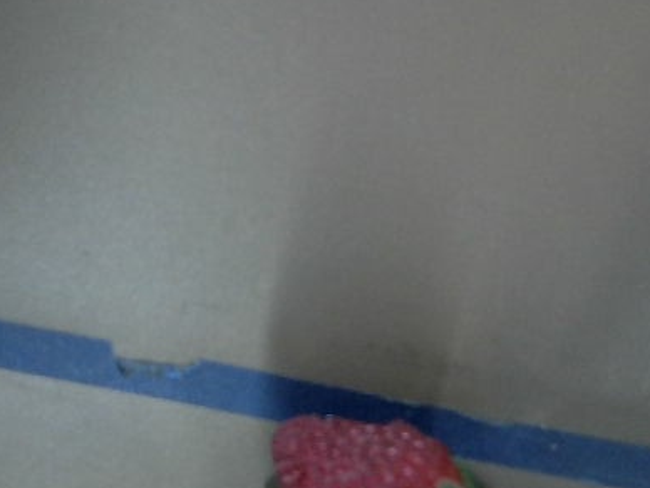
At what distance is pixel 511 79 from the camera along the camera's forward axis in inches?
4.87

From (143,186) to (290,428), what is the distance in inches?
1.97

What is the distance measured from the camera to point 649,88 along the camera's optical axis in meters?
0.123

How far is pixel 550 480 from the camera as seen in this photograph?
0.146 m

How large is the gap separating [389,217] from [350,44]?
29mm

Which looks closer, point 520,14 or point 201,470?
point 520,14

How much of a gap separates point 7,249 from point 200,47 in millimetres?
49

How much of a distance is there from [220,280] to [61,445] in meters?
0.047

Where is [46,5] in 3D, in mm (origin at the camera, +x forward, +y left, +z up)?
(123, 44, 37)

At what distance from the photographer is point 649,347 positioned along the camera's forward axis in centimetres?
13.7

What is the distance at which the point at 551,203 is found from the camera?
130 mm

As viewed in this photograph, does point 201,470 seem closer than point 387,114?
No

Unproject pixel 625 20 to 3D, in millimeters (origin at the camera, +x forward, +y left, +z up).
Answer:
(120, -46, 34)

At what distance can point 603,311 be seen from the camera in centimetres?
13.5

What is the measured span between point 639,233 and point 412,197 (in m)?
0.038

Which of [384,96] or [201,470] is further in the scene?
[201,470]

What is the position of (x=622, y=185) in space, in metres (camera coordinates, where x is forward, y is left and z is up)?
(0.128, -0.049, 0.010)

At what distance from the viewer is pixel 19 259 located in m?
0.136

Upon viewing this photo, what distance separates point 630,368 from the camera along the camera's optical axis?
13.8cm

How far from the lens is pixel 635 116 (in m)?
0.125

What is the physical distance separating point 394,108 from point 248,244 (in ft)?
0.110
